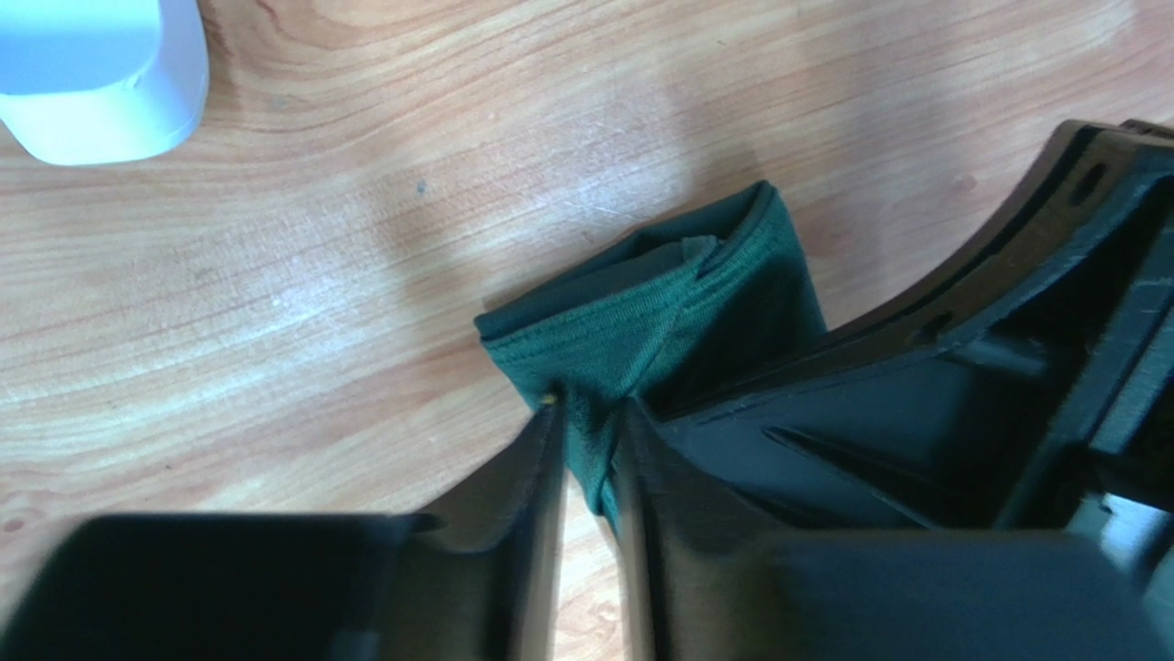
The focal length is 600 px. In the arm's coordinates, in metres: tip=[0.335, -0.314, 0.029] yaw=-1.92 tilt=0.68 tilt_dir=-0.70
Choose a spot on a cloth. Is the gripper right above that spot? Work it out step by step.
Cloth: at (686, 303)
Going straight down, the gripper lands at: (592, 409)
Error right in the image ≈ 0.020 m
Error up in the image ≈ 0.027 m
Image right, in the arm's axes = (cos(yaw), sin(yaw)) = (cos(-1.92), sin(-1.92)) = (-0.342, -0.940)
Image up, in the arm's axes = (-sin(yaw), cos(yaw)) = (0.940, -0.342)
Move = error right · image right + error up · image up = 0.020 · (-0.342, -0.940) + 0.027 · (0.940, -0.342) = (0.019, -0.028) m
Goal = tip + move = (0.335, -0.314) + (0.019, -0.028) = (0.354, -0.342) m
Distance to move = √(0.019² + (-0.028)²) = 0.034 m
Lined up (within 0.02 m)? 0.034 ≥ 0.02, so no
